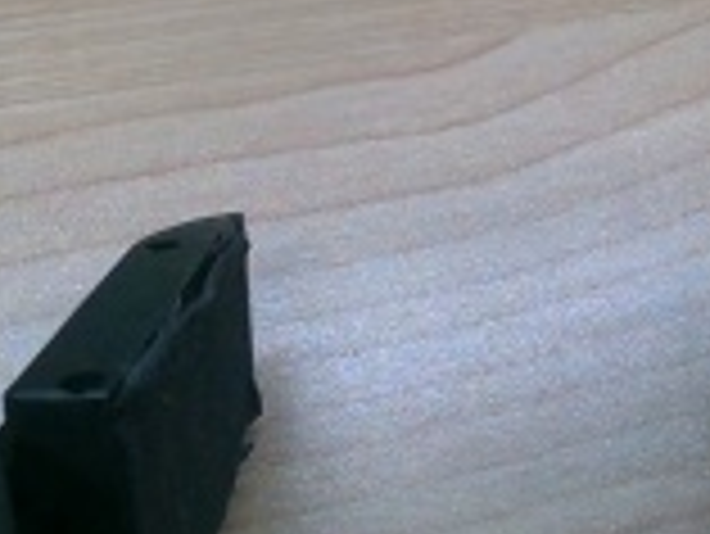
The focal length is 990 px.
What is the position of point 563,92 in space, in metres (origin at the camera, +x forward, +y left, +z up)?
(0.129, -0.028, 0.023)

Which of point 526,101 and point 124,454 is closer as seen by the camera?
point 124,454

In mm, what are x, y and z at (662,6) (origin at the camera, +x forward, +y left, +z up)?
(136, -44, 37)

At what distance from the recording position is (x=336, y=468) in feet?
0.352

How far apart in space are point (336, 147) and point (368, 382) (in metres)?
0.033

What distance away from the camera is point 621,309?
0.114 metres

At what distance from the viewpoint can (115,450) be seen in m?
0.066

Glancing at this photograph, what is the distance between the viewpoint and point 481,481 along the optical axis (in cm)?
10.5

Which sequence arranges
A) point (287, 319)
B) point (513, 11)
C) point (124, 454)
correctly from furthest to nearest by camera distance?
point (513, 11)
point (287, 319)
point (124, 454)

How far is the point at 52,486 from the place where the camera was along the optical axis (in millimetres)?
68

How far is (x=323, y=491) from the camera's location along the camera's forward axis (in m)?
0.106

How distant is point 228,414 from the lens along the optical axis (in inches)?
3.41

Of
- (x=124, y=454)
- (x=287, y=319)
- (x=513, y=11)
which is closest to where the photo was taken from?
(x=124, y=454)

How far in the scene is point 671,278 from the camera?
115mm

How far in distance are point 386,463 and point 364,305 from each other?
0.019 metres

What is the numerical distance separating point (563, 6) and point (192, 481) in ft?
0.293

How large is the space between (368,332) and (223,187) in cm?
2.7

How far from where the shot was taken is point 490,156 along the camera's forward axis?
0.125 meters

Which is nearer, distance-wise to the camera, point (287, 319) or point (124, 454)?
point (124, 454)

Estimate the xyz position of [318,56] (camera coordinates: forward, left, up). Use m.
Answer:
(0.134, 0.005, 0.029)

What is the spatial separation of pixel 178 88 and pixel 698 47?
0.071m

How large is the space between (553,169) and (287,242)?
0.035 metres
